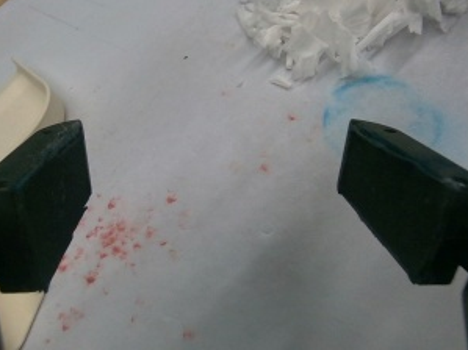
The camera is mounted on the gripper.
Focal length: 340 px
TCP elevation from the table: 4.8cm.
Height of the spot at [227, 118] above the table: 0.0cm.
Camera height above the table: 13.3cm.
